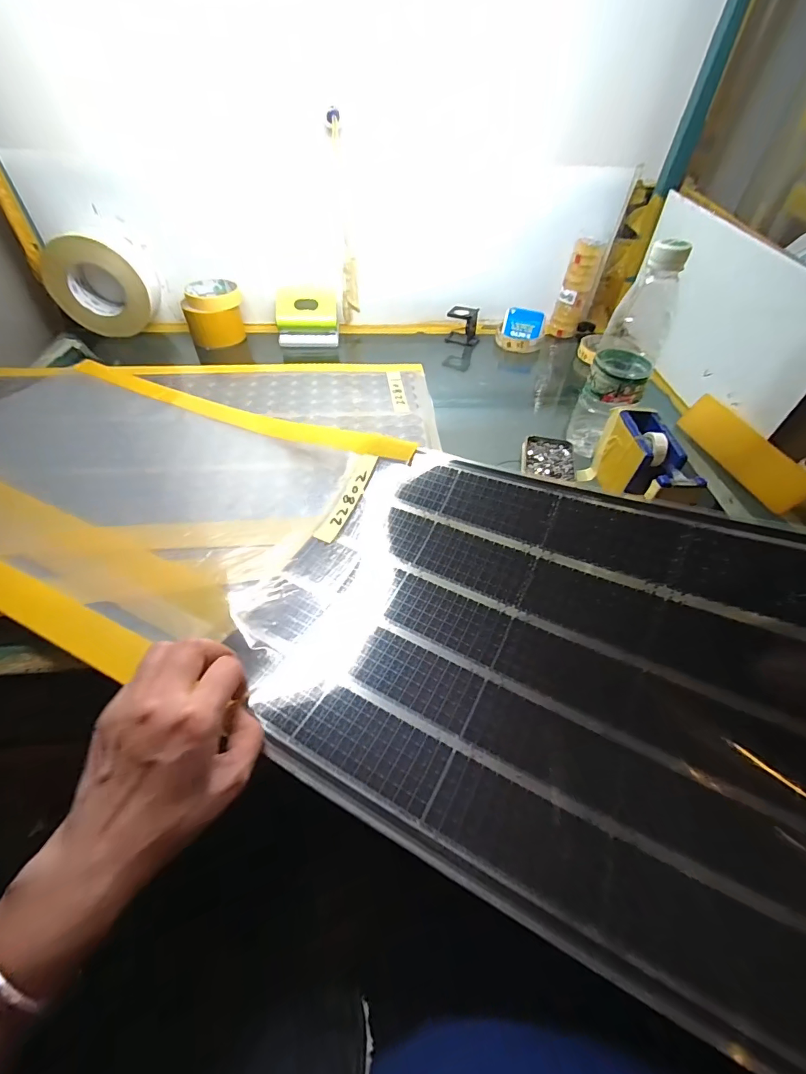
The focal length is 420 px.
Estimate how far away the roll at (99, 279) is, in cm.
66.6
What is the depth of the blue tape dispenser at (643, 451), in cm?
45.5
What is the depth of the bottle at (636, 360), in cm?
46.9
